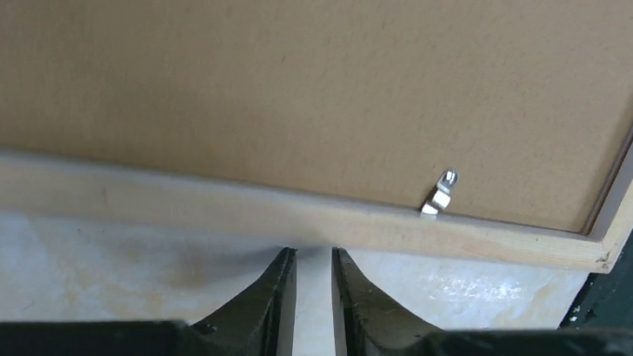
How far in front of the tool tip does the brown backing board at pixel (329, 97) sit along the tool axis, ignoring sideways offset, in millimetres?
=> around 33 millimetres
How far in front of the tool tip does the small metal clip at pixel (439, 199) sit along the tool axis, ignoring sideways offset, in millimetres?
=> around 22 millimetres
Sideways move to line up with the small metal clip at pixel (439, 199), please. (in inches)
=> right by 2.0 inches
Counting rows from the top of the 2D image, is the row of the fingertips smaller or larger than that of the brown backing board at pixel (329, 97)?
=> larger
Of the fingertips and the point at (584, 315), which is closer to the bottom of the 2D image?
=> the point at (584, 315)
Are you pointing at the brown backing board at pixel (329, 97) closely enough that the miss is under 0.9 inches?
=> no
